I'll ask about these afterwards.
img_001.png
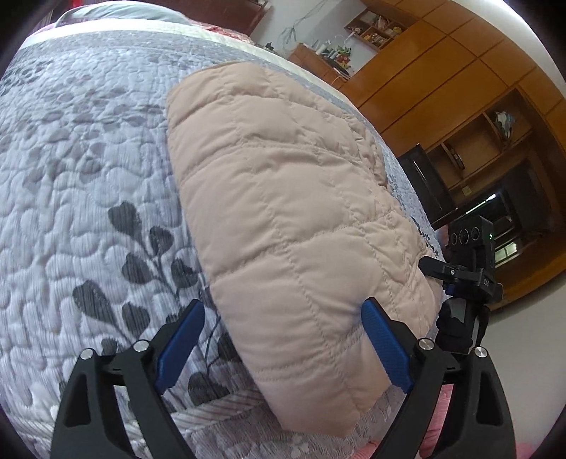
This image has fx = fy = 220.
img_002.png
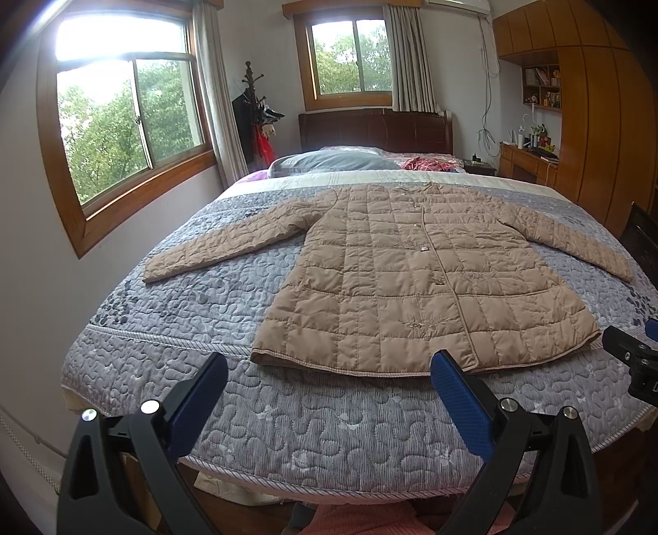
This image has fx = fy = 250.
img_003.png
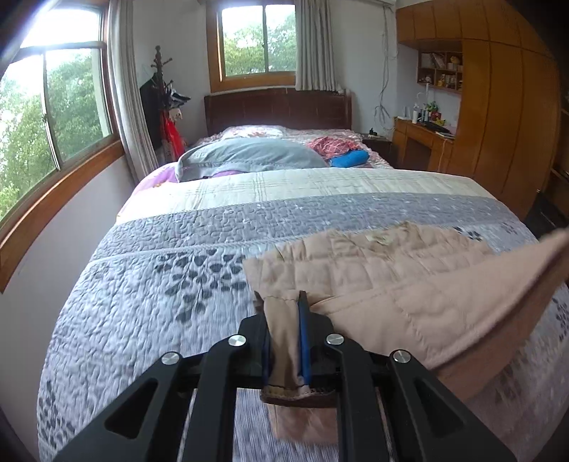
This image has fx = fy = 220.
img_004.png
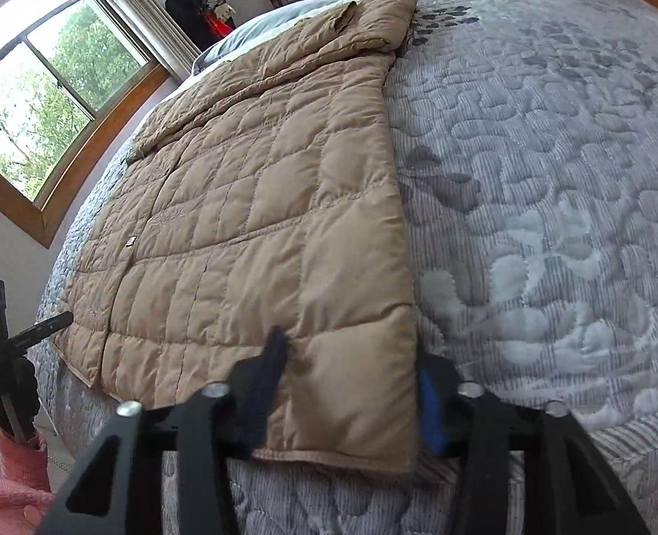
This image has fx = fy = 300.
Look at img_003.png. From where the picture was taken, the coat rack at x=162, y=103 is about 59.6 inches away.
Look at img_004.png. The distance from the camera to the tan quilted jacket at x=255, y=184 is 7.3 inches.
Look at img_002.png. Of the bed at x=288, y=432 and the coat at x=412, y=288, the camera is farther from the coat.
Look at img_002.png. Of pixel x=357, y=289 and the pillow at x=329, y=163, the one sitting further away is the pillow at x=329, y=163.
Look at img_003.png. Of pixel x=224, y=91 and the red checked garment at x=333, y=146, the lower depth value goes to the red checked garment at x=333, y=146.
